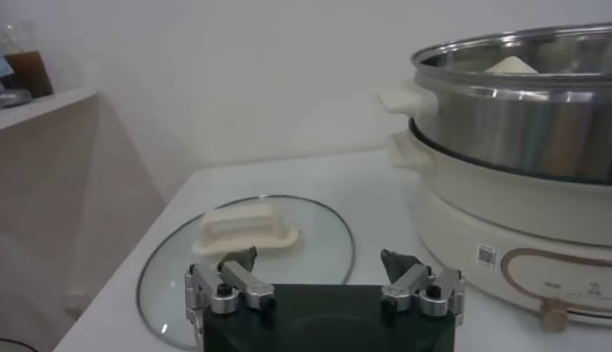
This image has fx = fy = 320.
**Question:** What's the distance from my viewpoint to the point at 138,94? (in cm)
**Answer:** Close to 66.0 cm.

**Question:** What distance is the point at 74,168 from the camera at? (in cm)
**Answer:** Roughly 75.0 cm from the viewpoint.

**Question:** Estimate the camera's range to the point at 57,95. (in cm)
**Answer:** It's about 60.6 cm away.

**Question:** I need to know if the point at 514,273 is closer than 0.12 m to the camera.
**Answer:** no

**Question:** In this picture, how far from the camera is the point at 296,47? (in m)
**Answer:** 0.598 m.

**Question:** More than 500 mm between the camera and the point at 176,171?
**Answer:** yes

